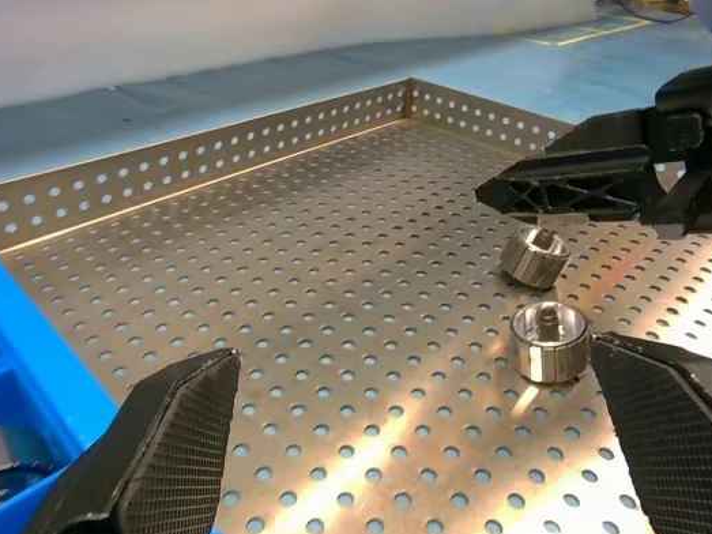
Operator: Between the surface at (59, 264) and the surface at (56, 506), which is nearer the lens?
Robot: the surface at (56, 506)
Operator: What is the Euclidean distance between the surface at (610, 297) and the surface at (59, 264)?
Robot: 0.331 m
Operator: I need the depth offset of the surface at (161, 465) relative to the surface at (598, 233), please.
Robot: -0.299 m
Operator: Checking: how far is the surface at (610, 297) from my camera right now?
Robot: 0.309 m
